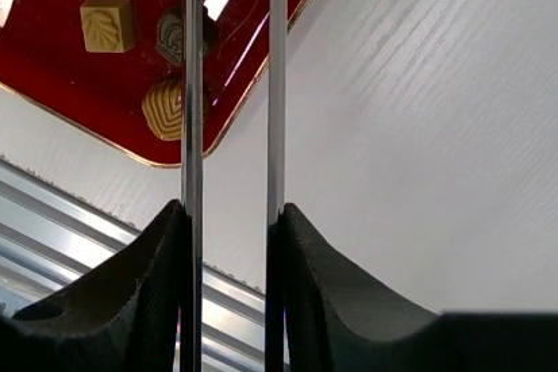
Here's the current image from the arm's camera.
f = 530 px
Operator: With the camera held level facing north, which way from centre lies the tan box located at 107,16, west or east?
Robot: west
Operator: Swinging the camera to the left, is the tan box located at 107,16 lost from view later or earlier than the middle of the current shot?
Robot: later
